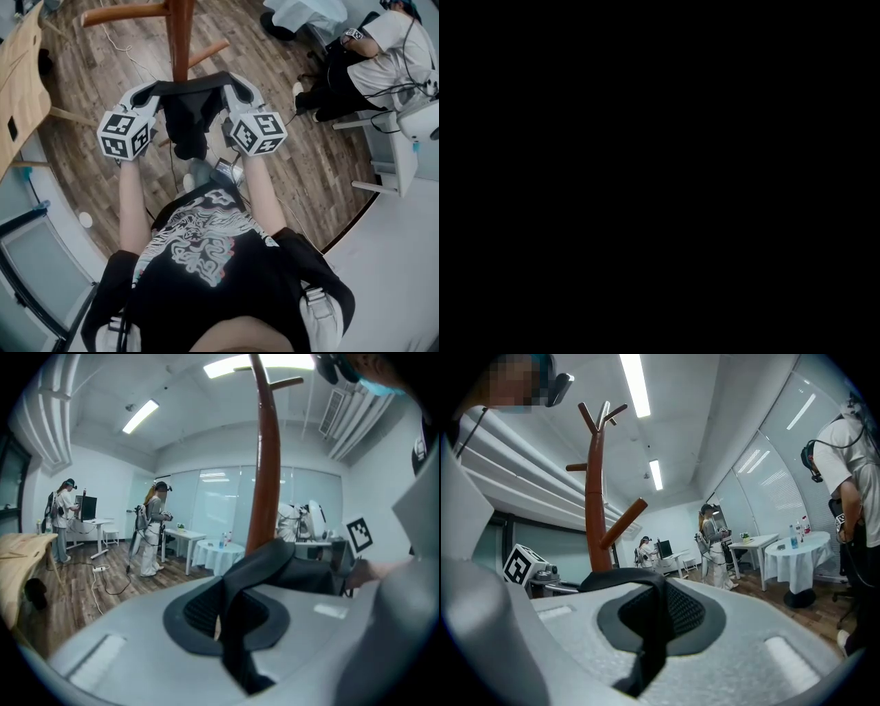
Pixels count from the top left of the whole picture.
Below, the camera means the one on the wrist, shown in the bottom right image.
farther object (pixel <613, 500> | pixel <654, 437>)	pixel <613, 500>
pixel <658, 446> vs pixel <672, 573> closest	pixel <658, 446>
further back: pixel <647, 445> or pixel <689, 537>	pixel <689, 537>
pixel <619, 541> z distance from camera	3.23 metres
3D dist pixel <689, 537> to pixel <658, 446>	3.24 metres
